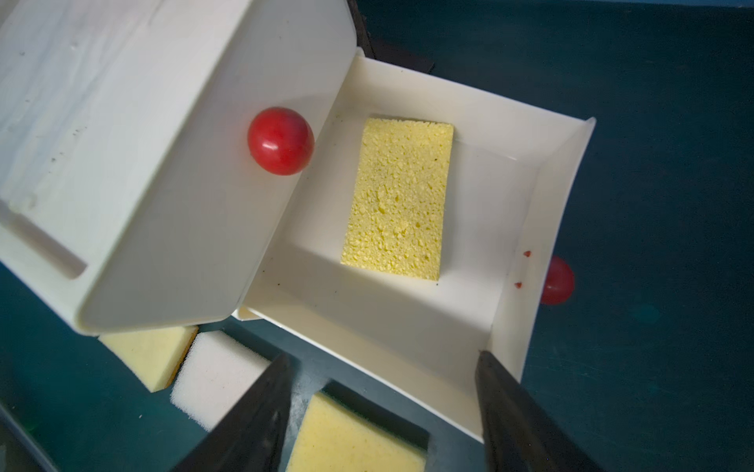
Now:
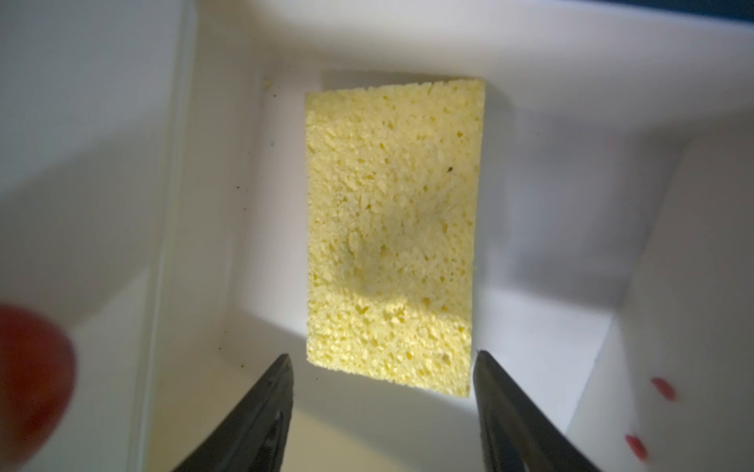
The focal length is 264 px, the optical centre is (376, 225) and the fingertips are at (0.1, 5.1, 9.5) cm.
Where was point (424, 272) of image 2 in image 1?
[418, 209]
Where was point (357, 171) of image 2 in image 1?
[388, 157]
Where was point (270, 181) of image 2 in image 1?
[329, 165]
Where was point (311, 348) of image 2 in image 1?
[344, 253]
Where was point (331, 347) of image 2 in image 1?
[358, 252]
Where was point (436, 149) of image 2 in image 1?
[429, 150]
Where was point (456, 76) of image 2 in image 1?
[440, 122]
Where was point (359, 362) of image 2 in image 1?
[375, 261]
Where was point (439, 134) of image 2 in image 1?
[431, 144]
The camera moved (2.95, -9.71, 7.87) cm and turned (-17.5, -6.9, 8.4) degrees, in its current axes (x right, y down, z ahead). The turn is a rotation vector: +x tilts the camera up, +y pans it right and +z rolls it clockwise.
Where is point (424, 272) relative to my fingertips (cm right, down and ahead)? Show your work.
Same point in image 1: (418, 209)
Lens distortion: small
With the camera's turn undone = (418, 209) rotated by (17.5, 6.9, -8.4) degrees = (446, 113)
Disparity in y = 113 - 272 = -159 px
Pixels from centre = 113 - 225 = -112 px
Depth = (focal length · move down - pixels from centre · move ahead) / disparity = (264 · (-9.71) - (-112) · 7.87) / (-159) = (-2563.44 - (-881.44)) / (-159) = -1682 / (-159) = 10.6 cm
Right of the camera = (x - centre x) · depth / focal length = (424 - 376) · 10.6 / 264 = 1.9 cm
Down from the camera = (y - centre y) · depth / focal length = (272 - 225) · 10.6 / 264 = 1.9 cm
From the fingertips = (right, down, depth) - fingertips = (1.9, 1.9, 10.6) - (0.1, 5.1, 9.5) = (1.8, -3.2, 1.1) cm
Between the fingers? no
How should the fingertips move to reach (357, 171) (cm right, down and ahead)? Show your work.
Same point in image 1: (388, 157)
Lens distortion: small
With the camera's turn undone = (388, 157) rotated by (17.5, 6.9, -8.4) degrees = (406, 55)
Disparity in y = 55 - 171 = -116 px
Pixels from centre = 55 - 225 = -170 px
Depth = (focal length · move down - pixels from centre · move ahead) / disparity = (264 · (-9.71) - (-170) · 7.87) / (-116) = (-2563.44 - (-1337.9)) / (-116) = -1225.54 / (-116) = 10.6 cm
Right of the camera ≈ -0.8 cm
Down from the camera ≈ -2.0 cm
From the fingertips = (right, down, depth) - fingertips = (-0.8, -2.0, 10.6) - (0.1, 5.1, 9.5) = (-0.9, -7.1, 1.1) cm
Between the fingers? no
